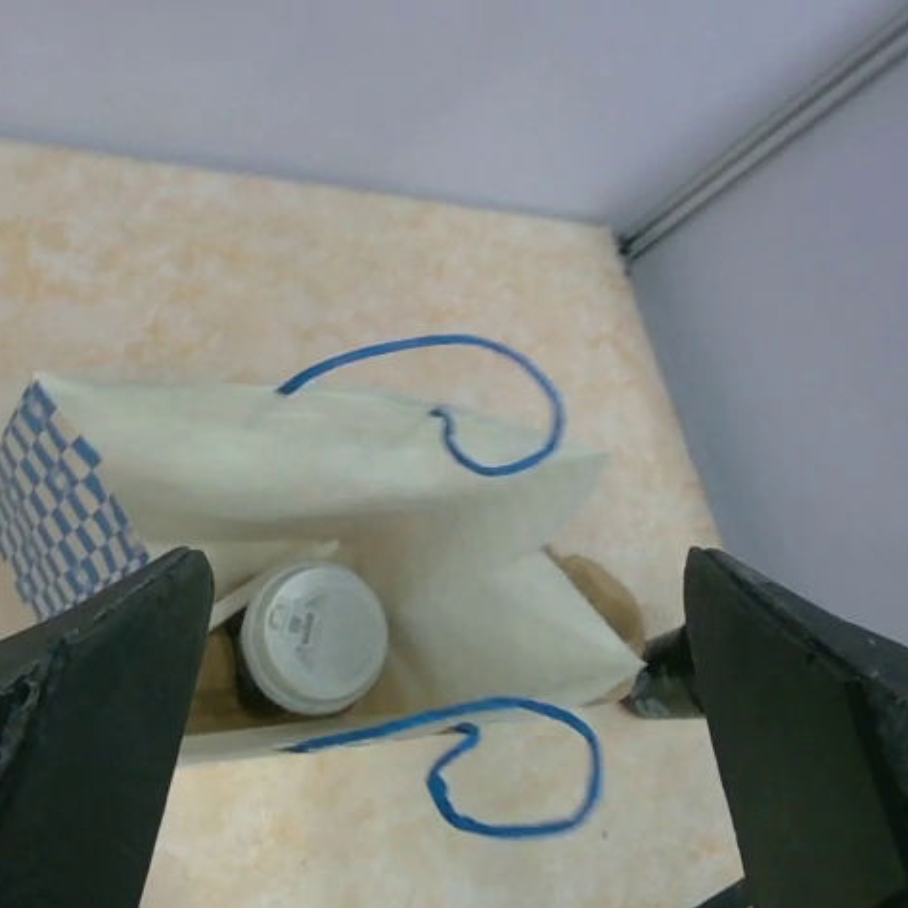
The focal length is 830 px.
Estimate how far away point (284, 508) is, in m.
0.470
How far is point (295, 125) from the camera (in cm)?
70.3
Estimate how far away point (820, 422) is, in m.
0.885
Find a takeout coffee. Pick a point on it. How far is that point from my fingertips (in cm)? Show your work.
Where the fingertips would meet: at (444, 568), depth ≈ 14.9 cm
Takeout coffee: at (313, 636), depth ≈ 48.8 cm
Ahead = object depth - fingertip depth = 48.8 - 14.9 = 33.9 cm
Right of the fingertips ≈ -7.7 cm
Down from the fingertips ≈ 8.5 cm
Distance = √(ahead² + right² + down²) = √(33.9² + (-7.7)² + 8.5²) = 35.8 cm
